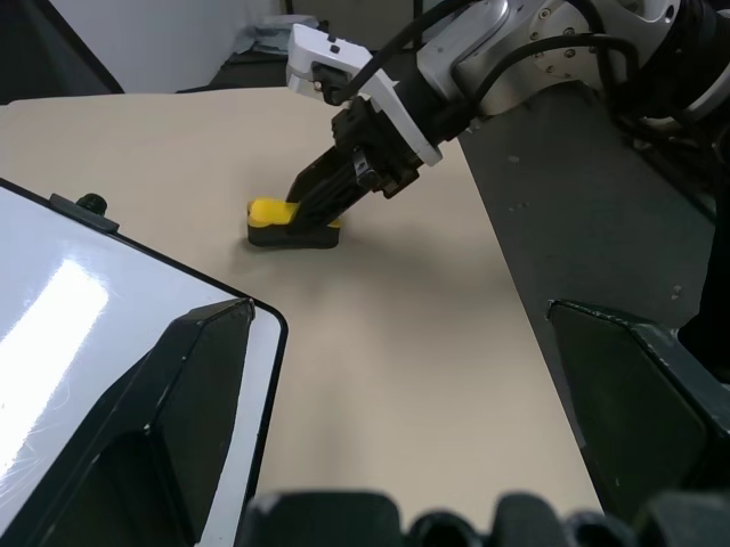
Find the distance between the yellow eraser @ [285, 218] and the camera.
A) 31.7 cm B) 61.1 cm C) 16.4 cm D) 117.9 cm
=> A)
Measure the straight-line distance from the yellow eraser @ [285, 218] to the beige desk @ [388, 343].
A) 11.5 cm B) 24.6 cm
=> A)
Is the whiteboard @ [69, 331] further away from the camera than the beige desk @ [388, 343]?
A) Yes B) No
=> B)
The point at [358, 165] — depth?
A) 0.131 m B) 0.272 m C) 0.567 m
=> B)
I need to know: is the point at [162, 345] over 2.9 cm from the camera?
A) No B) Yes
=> B)
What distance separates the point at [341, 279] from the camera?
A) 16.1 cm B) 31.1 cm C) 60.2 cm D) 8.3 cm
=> B)
